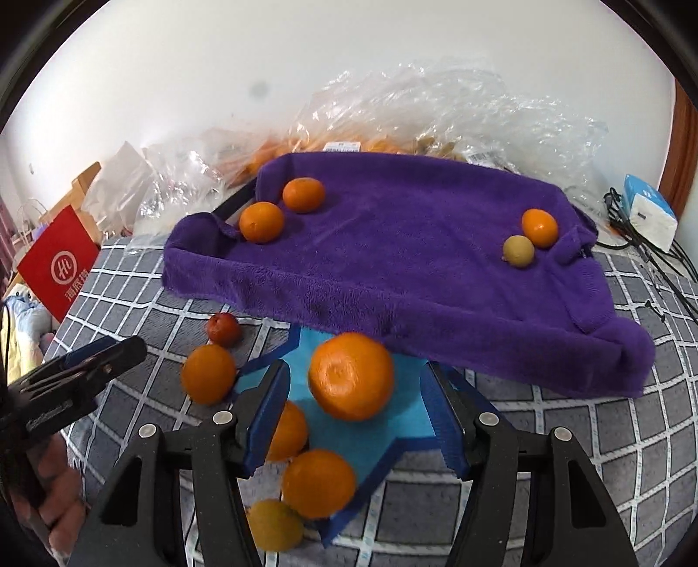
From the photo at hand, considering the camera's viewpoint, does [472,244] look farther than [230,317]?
Yes

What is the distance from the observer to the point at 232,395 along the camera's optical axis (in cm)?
13.8

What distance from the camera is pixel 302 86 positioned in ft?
1.09

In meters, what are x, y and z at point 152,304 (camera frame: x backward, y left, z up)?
(-0.196, 0.184, -0.006)

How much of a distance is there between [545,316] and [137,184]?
2.173 feet

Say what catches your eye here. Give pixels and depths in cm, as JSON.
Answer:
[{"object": "blue star-shaped mat", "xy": [405, 418], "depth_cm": 12.5}, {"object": "small yellow-green fruit", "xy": [518, 250], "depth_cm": 16.9}, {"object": "purple towel", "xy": [392, 261], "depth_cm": 19.4}]

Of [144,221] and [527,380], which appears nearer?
[527,380]

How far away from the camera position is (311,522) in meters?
0.09

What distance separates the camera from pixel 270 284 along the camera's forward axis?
5.98 inches

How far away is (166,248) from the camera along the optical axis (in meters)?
0.18

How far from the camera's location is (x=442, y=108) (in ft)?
0.94

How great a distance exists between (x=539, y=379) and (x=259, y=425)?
0.14m

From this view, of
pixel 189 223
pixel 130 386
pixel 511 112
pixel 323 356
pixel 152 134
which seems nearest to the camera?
pixel 323 356

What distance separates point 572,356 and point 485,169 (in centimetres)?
21.1

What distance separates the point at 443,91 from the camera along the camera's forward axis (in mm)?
275

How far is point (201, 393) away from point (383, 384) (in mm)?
98

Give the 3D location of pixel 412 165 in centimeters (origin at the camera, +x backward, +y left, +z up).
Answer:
(-26.0, -6.3, 14.1)

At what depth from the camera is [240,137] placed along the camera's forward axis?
33.2cm
